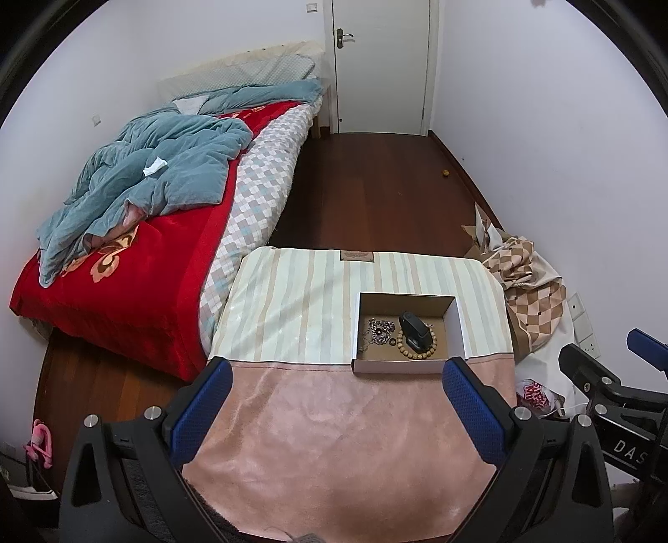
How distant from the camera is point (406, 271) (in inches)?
21.40

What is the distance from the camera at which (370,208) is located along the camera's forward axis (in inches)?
55.06

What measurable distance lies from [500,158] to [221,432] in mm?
1614

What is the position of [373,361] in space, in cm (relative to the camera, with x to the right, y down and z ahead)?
(5.5, 11.4, 35.9)

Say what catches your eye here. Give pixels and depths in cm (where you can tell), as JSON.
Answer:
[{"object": "closed white door", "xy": [380, 67], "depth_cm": 157.0}, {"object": "bed", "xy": [138, 234], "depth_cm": 59.3}, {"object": "small dark ring", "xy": [393, 343]}, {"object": "open cardboard box", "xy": [458, 324], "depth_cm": 39.3}, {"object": "wooden bead bracelet", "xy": [418, 356]}, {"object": "silver chain", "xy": [378, 328]}]

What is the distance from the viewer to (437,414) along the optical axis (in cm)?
36.3

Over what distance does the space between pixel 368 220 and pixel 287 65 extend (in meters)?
1.510

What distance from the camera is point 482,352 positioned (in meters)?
0.423

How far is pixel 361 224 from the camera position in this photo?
1313 mm

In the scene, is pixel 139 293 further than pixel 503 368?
Yes

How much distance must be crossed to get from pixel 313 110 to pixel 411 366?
161.3 centimetres

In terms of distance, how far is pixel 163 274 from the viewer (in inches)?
19.09

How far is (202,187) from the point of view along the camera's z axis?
62.8cm

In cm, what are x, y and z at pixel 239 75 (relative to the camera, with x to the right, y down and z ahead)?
(-80.0, -172.8, 149.2)

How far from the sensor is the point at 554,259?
2.513 ft

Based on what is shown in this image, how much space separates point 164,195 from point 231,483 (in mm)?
771

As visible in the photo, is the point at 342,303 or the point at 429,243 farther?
the point at 429,243
